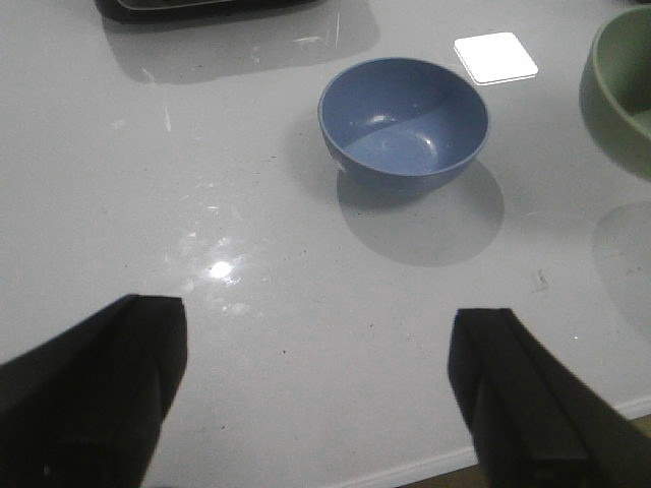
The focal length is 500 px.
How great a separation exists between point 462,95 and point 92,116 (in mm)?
333

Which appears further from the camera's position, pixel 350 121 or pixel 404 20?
pixel 404 20

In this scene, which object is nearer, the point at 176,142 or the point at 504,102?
the point at 176,142

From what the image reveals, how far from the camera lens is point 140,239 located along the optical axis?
38.6 cm

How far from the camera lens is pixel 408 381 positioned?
1.062 ft

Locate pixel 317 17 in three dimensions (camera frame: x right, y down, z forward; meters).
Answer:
(-0.009, -0.228, 0.561)

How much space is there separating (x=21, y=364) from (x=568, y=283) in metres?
0.365

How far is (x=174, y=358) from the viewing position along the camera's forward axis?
103mm

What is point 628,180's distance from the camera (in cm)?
42.3

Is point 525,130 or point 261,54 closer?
point 525,130

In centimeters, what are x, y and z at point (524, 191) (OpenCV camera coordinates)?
(16.5, -2.5, 41.6)

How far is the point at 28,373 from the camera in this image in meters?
0.076

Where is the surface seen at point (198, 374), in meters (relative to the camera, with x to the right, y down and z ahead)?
(-0.083, 0.099, 0.325)

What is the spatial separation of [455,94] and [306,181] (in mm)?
145

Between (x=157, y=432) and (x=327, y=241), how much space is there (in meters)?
0.296

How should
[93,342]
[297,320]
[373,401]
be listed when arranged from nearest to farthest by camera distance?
[93,342], [373,401], [297,320]

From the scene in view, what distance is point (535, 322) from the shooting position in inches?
13.70

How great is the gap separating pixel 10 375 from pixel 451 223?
0.355 m

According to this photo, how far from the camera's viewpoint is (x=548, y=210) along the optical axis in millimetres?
405

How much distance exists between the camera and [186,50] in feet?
1.719

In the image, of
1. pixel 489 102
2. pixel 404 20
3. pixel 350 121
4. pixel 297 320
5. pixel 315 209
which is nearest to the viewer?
pixel 297 320

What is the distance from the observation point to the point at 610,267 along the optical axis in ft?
1.228
